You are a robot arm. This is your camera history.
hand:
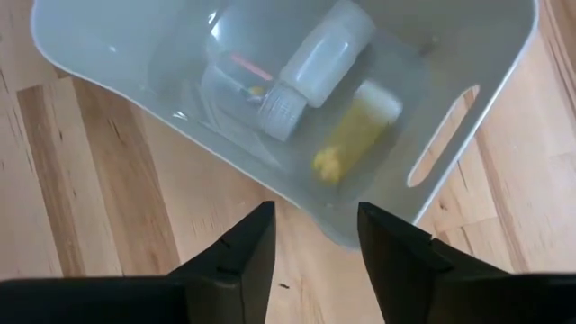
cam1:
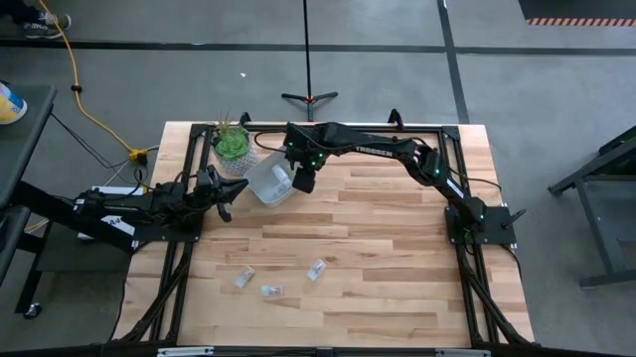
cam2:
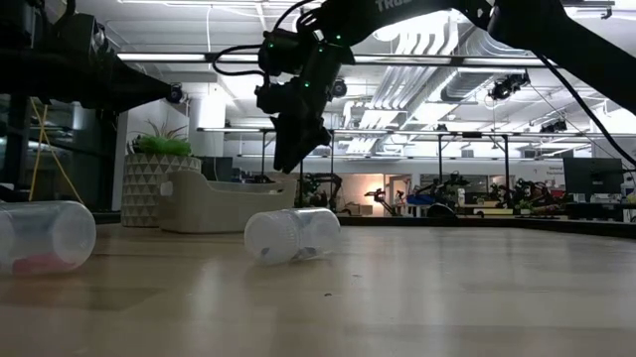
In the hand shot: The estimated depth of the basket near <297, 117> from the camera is 19.5 centimeters.
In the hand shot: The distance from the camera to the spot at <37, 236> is 21.5 centimeters.
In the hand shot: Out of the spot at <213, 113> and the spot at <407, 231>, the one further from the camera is the spot at <213, 113>.
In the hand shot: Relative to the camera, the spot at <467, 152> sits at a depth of 19.9 centimeters.
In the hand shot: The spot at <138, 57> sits 19.6 centimeters from the camera.
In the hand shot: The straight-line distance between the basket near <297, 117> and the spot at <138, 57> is 11.6 centimeters.
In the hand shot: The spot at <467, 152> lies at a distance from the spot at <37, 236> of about 31.7 centimeters.
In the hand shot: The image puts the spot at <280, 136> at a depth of 19.9 centimeters.
